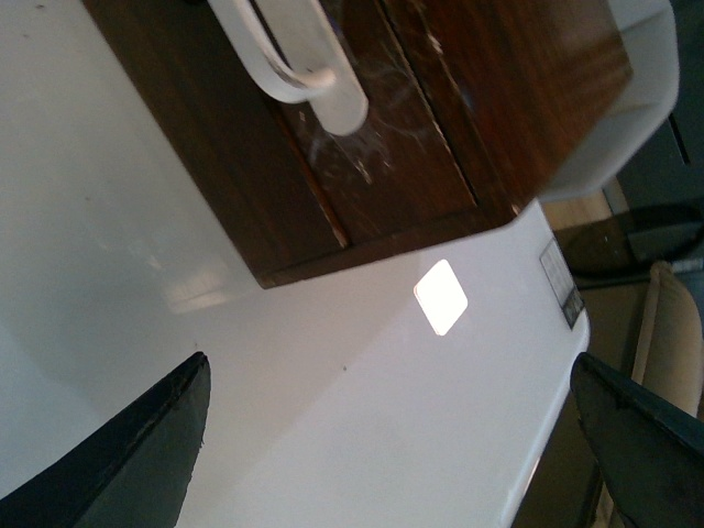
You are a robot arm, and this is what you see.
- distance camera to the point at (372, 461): 38.7 cm
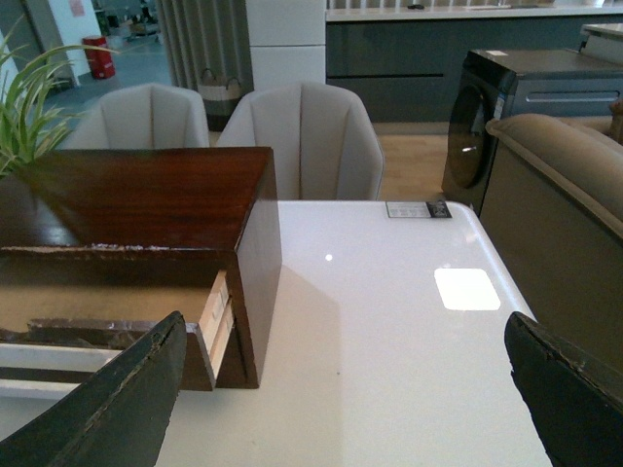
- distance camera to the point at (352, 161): 114.4 cm
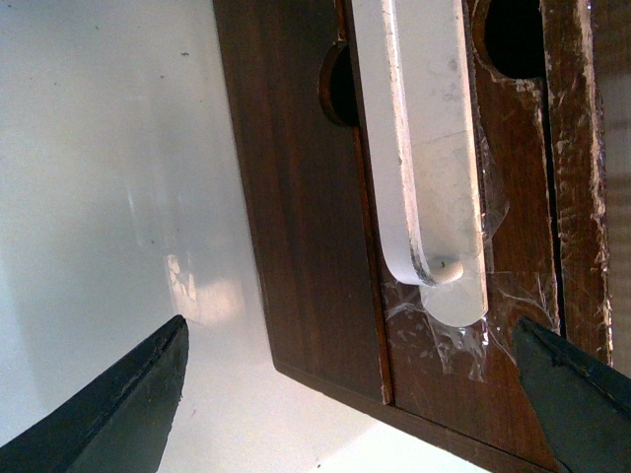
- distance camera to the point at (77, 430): 6.4 cm
